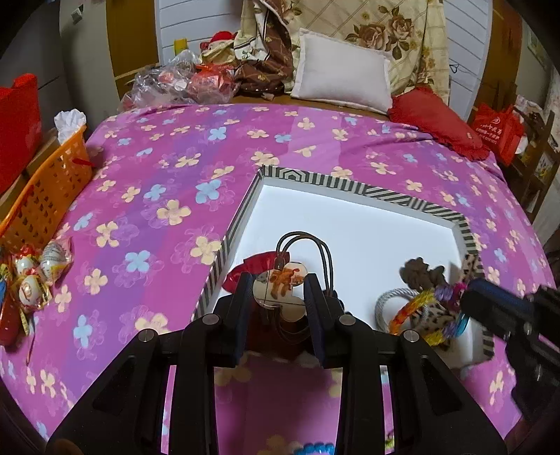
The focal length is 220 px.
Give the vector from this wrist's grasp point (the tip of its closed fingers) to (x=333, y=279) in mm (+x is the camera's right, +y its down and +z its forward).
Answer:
(59, 18, 85)

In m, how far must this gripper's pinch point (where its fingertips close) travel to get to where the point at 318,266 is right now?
0.112

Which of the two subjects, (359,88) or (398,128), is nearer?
(398,128)

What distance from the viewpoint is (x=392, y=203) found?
278 millimetres

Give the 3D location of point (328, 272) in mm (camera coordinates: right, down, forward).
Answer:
(56, 48, 228)

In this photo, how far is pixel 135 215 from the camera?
10.11 inches

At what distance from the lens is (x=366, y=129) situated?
17.94 inches

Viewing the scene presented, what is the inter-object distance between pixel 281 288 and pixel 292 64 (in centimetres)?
87.4

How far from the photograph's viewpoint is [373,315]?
197 millimetres

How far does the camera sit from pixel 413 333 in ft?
0.213

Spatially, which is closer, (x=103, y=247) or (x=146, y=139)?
(x=103, y=247)

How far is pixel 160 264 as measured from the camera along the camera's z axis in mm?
228

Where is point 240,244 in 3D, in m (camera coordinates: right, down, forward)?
(-0.042, 0.018, 0.247)

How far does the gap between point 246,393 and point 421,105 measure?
3.036ft

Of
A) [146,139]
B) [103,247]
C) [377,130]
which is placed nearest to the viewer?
[103,247]

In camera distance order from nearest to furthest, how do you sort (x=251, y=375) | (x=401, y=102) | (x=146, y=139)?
(x=251, y=375) → (x=146, y=139) → (x=401, y=102)

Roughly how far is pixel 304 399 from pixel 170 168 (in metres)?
0.392

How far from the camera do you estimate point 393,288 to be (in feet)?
0.711

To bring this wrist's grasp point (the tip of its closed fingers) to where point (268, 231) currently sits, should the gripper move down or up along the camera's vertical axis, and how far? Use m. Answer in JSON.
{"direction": "up", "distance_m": 0.031}

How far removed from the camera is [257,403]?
0.144m

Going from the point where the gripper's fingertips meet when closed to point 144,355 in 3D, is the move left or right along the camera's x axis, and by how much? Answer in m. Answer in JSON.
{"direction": "left", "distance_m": 0.045}

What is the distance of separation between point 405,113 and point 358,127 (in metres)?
0.344

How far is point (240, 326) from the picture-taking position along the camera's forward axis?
0.258 ft

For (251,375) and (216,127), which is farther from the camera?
(216,127)

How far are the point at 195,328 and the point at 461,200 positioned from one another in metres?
0.510

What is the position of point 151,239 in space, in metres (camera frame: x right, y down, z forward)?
(-0.164, 0.013, 0.247)

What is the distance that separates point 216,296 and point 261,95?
0.740 m
